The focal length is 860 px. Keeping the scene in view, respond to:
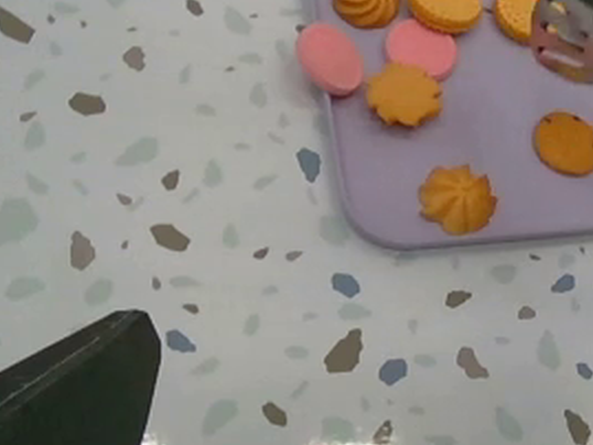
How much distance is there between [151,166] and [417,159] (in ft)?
0.474

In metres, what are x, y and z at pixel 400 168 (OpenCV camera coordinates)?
(0.059, -0.030, 0.481)

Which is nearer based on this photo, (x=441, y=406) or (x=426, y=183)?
(x=441, y=406)

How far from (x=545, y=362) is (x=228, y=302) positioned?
16.6 cm

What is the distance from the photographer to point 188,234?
0.457m

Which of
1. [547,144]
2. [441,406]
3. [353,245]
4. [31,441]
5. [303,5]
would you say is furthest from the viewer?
[303,5]

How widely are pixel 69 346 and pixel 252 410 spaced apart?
29.9cm

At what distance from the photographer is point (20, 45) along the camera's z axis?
50.0 centimetres

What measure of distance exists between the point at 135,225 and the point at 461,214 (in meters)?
0.170

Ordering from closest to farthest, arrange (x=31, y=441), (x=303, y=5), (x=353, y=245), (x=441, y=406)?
(x=31, y=441), (x=441, y=406), (x=353, y=245), (x=303, y=5)

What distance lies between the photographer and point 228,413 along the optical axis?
418mm

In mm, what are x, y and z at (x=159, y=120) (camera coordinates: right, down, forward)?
(-72, -56, 485)

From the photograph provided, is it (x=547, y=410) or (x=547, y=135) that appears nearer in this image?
(x=547, y=410)

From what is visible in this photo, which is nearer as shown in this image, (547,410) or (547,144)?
(547,410)

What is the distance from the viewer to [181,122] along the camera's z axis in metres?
0.486

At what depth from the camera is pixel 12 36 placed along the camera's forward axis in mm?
501

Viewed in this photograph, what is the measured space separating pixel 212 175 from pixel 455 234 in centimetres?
13.4

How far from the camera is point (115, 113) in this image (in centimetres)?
48.5

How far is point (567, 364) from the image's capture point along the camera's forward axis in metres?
0.439

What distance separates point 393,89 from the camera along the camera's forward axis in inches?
19.17

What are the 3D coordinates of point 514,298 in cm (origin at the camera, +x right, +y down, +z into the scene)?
(11.7, 4.1, 45.3)

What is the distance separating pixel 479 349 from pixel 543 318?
0.041 metres

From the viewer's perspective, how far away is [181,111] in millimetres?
489
